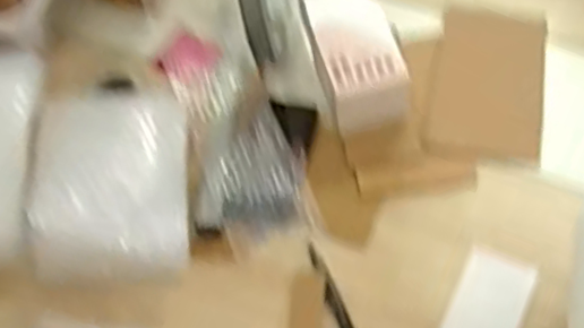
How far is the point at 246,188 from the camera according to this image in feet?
2.72

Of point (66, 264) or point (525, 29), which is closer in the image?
point (66, 264)

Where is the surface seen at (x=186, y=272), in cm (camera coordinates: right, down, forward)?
(-11.1, 11.6, 79.0)

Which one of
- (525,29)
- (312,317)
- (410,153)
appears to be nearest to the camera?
(312,317)

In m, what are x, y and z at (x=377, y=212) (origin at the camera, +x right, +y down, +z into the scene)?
(0.098, 0.055, 0.815)

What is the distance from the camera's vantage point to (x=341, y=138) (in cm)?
85.7

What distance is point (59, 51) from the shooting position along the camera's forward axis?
0.95 meters

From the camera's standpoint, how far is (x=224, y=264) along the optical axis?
0.80m

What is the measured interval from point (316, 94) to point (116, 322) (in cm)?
35.2

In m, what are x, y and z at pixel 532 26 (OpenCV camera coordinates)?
(0.320, -0.183, 0.936)

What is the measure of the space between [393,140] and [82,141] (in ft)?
1.13

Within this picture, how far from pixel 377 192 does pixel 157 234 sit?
0.25 m

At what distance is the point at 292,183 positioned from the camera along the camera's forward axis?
834 mm

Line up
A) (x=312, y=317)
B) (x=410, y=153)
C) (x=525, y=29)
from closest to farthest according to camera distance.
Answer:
1. (x=312, y=317)
2. (x=410, y=153)
3. (x=525, y=29)

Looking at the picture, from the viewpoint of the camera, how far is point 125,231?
0.78 metres

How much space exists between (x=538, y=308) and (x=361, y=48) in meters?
0.35

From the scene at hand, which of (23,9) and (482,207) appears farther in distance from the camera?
(23,9)

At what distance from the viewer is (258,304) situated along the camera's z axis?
0.78 m

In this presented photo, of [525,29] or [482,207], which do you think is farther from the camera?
[525,29]

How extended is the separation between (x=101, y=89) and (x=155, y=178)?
0.560 feet

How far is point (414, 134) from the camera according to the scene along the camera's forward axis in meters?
0.86

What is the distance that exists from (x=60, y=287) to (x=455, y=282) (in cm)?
41.6

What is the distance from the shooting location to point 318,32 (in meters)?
0.84
